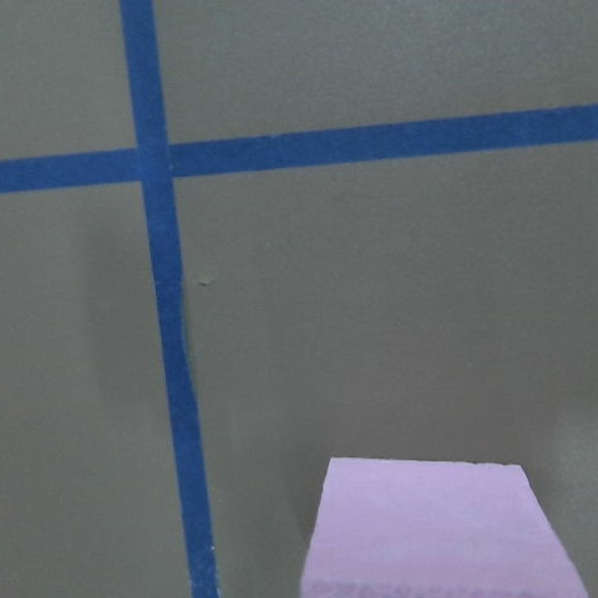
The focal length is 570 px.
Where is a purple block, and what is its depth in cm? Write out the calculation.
Position in the image: (408, 528)
Endpoints: (315, 528), (551, 528)
Apparent size = 551 - 315 = 236 px
Actual size ≈ 6.0 cm
Depth = focal length · actual size / apparent size = 570 · 6.0 / 236 = 14.5 cm
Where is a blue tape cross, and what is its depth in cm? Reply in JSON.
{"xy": [161, 243], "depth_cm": 18.3}
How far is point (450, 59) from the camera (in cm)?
16.7
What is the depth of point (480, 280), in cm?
17.7
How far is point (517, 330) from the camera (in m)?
0.178
